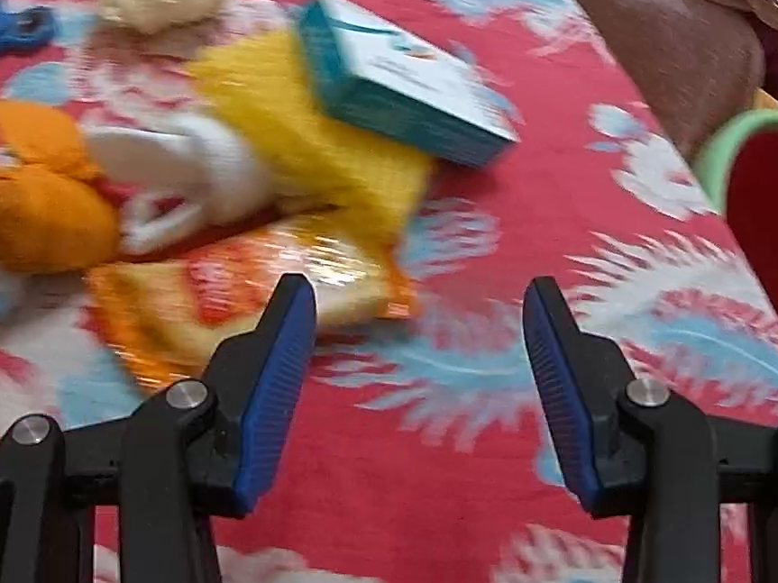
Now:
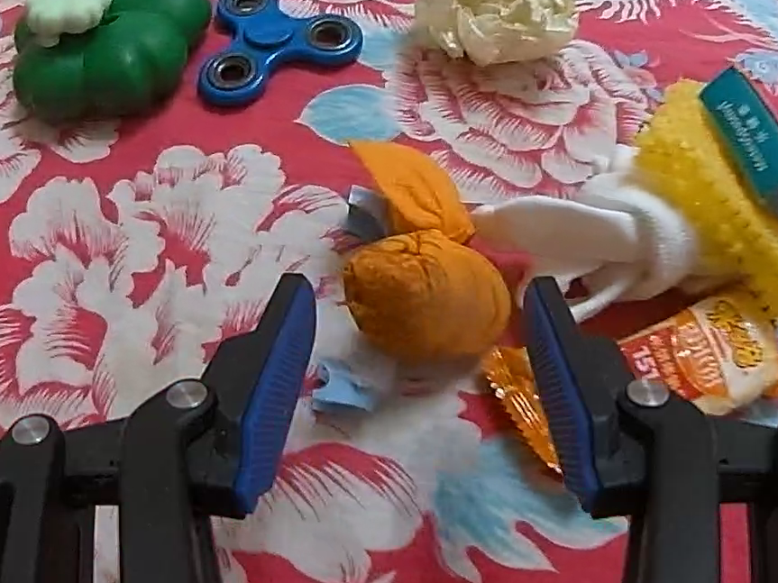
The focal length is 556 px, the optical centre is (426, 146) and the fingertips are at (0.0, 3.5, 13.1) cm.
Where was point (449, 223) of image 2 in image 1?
[54, 159]
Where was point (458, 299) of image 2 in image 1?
[36, 216]
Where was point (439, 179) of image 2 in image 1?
[62, 125]
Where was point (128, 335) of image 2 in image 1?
out of view
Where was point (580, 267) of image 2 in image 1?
[158, 189]
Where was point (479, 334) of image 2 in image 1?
[71, 250]
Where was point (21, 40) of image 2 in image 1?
out of view
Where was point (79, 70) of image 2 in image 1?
out of view
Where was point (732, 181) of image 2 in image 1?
[291, 98]
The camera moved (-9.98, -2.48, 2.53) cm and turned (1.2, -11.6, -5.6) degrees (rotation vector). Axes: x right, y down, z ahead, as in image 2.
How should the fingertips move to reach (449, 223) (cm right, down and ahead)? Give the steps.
Match in image 1: (54, 159)
Lens distortion: too large to triangulate
Depth by eye ≈ 15.4 cm
Right of the camera = (x − centre x) × depth / focal length = (449 − 426) × 15.4 / 556 = 0.6 cm
Down from the camera = (y − centre y) × depth / focal length = (223 − 146) × 15.4 / 556 = 2.1 cm
From the fingertips = (right, down, depth) − fingertips = (0.6, 2.1, 15.4) − (0.0, 3.5, 13.1) = (0.6, -1.4, 2.3) cm
Between the fingers? no
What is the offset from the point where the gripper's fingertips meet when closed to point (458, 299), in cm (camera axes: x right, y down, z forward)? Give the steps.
Match in image 1: (36, 216)
Lens distortion: too large to triangulate
Depth by eye ≈ 13.5 cm
Right of the camera = (x − centre x) × depth / focal length = (458 − 426) × 13.5 / 556 = 0.8 cm
Down from the camera = (y − centre y) × depth / focal length = (299 − 146) × 13.5 / 556 = 3.7 cm
From the fingertips = (right, down, depth) − fingertips = (0.8, 3.7, 13.5) − (0.0, 3.5, 13.1) = (0.8, 0.2, 0.4) cm
Between the fingers? yes
